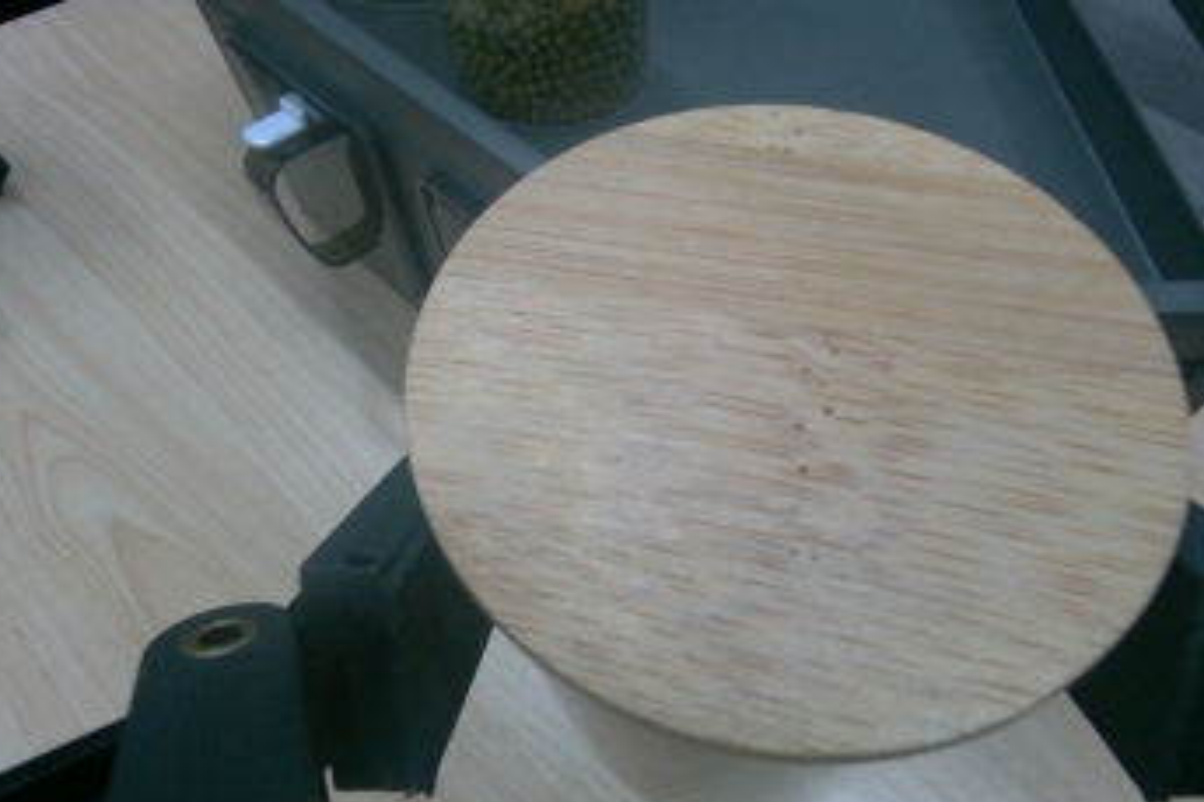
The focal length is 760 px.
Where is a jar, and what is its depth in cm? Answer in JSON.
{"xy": [547, 57], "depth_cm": 19.5}
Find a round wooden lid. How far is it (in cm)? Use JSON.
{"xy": [796, 401], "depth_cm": 6.1}
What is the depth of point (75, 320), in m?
0.310
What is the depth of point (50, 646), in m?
0.240
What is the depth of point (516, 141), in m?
0.184
